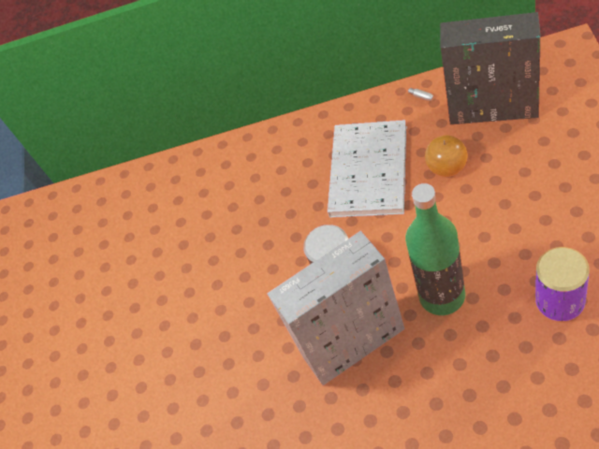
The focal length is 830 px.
nearer the camera, the can near (562, 283) or the box near (491, 68): can
distance from camera to the book near (368, 169) (meters): 1.51
straight-line distance the can near (562, 283) to the box near (491, 68) (meters): 0.41
farthest of the point at (372, 138) and the bottle near (434, 255): point at (372, 138)
